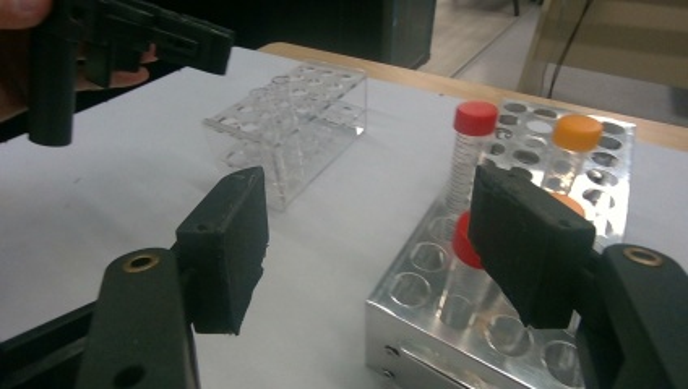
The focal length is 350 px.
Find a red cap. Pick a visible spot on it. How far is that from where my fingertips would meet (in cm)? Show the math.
Where the fingertips would meet: pixel (371, 214), depth ≈ 11.2 cm
Red cap: pixel (476, 112), depth ≈ 17.6 cm
Ahead = object depth - fingertip depth = 17.6 - 11.2 = 6.4 cm
Right of the fingertips ≈ 5.7 cm
Down from the fingertips ≈ -4.7 cm
Distance = √(ahead² + right² + down²) = √(6.4² + 5.7² + (-4.7)²) = 9.8 cm
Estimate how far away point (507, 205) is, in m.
0.084
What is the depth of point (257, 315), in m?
0.246
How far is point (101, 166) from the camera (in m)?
0.384
